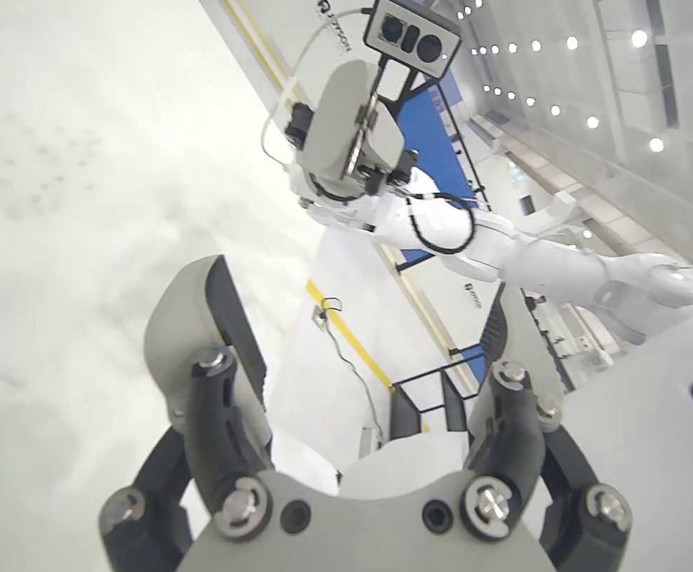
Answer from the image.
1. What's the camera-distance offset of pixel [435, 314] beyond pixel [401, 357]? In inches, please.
49.5
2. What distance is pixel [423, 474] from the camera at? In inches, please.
16.5
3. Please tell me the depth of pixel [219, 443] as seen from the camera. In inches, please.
2.9
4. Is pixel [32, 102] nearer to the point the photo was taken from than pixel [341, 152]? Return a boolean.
false
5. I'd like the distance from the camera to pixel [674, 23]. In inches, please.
117.3
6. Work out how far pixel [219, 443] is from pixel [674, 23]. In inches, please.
211.0
